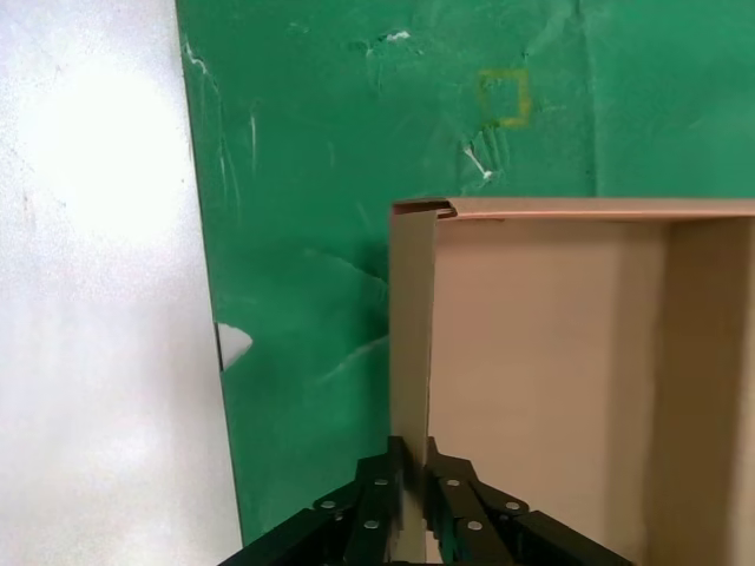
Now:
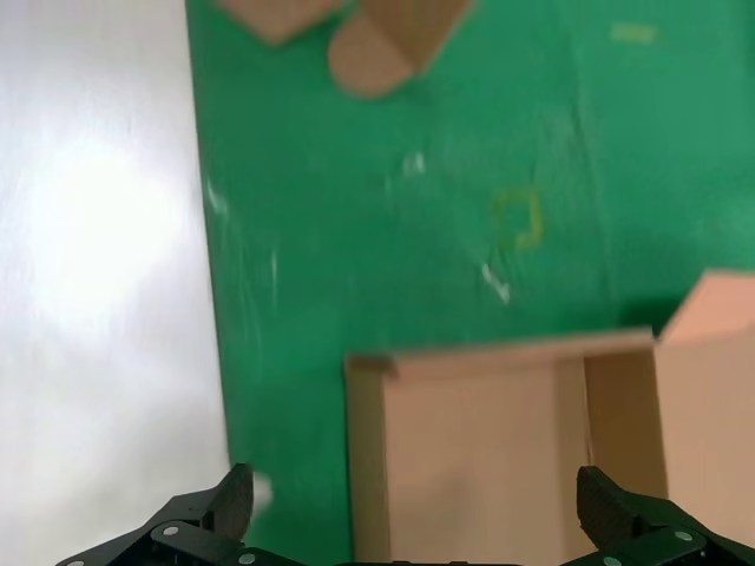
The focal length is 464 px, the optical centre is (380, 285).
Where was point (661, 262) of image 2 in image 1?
[652, 158]
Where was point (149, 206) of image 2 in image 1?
[127, 58]
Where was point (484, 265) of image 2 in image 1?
[467, 150]
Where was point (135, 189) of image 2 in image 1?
[112, 38]
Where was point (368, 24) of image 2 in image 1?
out of view
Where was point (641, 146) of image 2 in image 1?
[644, 34]
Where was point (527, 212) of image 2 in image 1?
[515, 95]
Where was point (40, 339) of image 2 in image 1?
[26, 180]
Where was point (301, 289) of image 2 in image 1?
[280, 153]
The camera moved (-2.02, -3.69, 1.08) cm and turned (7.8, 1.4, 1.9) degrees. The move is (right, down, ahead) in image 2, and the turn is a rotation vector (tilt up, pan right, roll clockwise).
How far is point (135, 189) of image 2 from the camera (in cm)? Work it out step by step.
Same point in image 1: (112, 38)
Lens distortion: small
Corrected for the turn = (112, 38) rotated by (-7.8, -1.4, -1.9) degrees = (106, 120)
Parallax in y = 120 - 189 = -69 px
Pixels from centre = 120 - 285 = -165 px
Depth = (focal length * move down - pixels from centre * move ahead) / parallax = (464 * (-3.69) - (-165) * 1.08) / (-69) = (-1712.16 - (-178.2)) / (-69) = -1533.96 / (-69) = 22.2 cm
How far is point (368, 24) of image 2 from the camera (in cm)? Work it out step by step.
Same point in image 1: out of view, so can't triangulate
Depth by eye: about 25.2 cm
